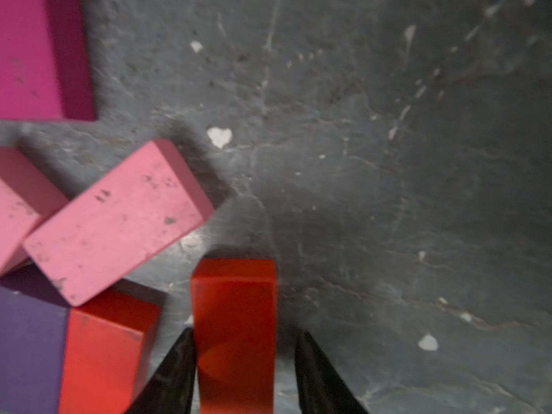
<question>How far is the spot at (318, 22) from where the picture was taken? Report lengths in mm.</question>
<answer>About 76 millimeters from the camera.</answer>
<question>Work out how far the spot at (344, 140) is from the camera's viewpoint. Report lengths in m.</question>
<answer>I'd estimate 0.084 meters.</answer>
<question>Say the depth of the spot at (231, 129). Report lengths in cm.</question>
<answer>8.1 centimeters or so.</answer>
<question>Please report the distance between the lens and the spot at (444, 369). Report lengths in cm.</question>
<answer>Estimated at 10.7 centimeters.</answer>
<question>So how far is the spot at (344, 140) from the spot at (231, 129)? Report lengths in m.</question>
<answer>Somewhere around 0.040 meters.</answer>
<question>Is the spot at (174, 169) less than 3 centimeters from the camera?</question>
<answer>no</answer>
